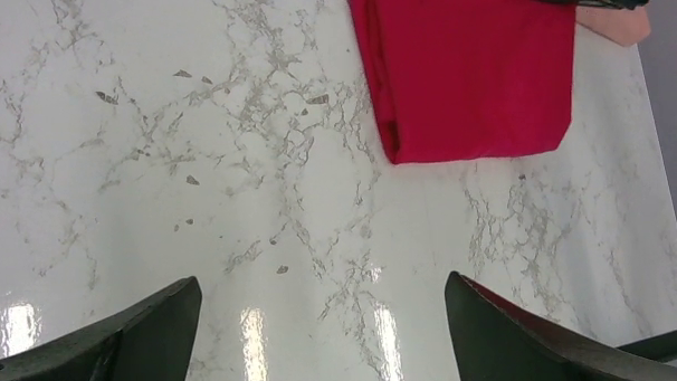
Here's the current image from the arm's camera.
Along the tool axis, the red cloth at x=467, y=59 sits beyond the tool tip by 36.5 cm.
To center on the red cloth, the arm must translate right.
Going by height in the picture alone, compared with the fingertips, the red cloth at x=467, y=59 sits higher.
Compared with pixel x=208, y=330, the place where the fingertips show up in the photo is higher.
